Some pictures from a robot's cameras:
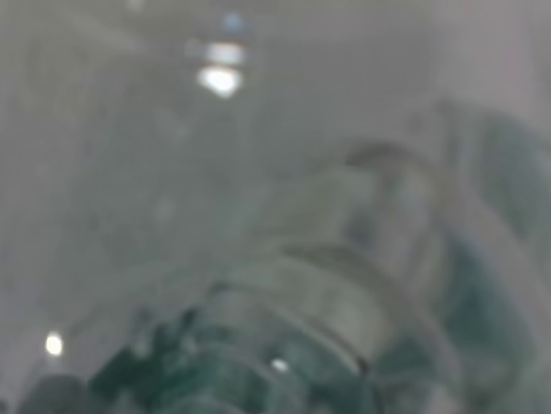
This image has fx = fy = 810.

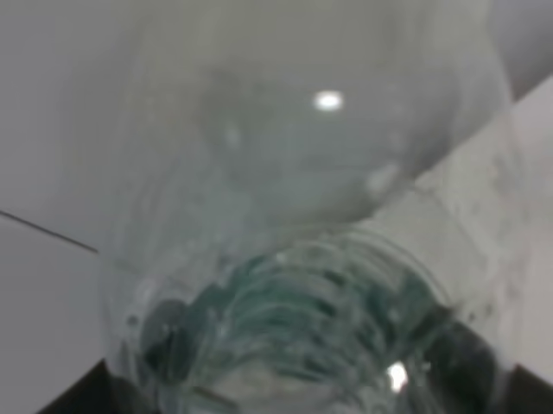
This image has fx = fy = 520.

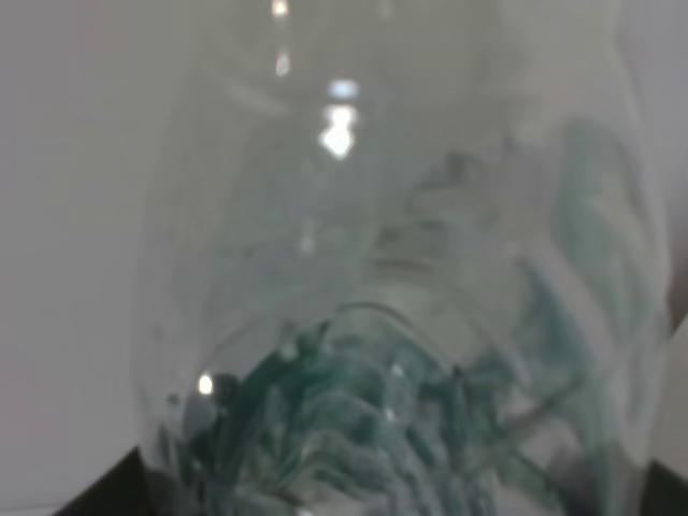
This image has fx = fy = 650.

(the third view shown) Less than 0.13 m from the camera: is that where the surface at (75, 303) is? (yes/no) No
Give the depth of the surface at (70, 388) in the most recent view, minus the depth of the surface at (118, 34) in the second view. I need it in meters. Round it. 0.05
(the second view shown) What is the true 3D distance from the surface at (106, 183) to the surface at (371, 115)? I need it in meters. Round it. 0.14
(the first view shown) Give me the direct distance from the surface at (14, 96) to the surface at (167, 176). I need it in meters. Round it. 0.05
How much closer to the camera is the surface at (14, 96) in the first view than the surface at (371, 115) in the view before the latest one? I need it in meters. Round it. 0.04
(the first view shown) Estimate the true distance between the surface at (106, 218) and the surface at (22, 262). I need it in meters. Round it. 0.03
